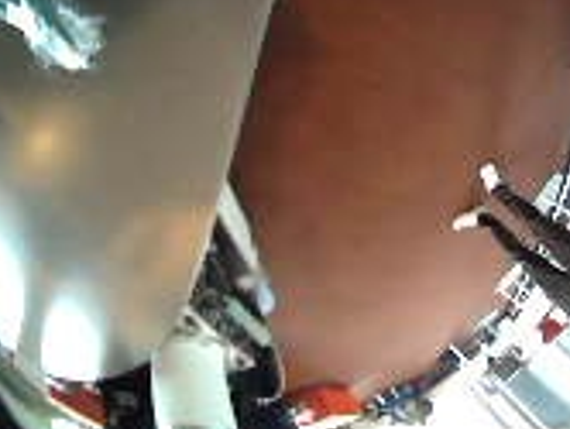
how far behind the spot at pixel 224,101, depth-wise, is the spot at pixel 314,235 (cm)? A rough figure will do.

Around 122 centimeters

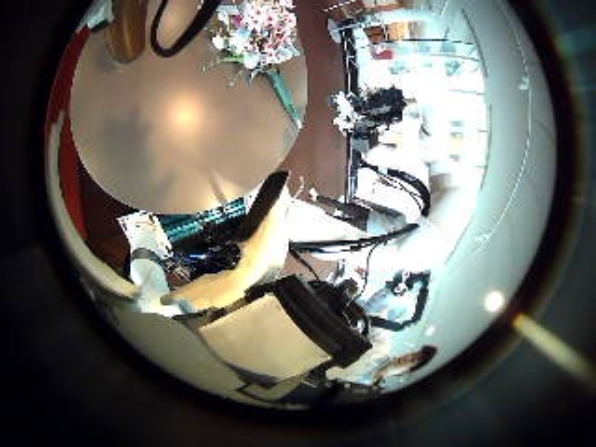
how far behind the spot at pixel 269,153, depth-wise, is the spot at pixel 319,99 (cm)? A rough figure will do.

Around 166 centimeters

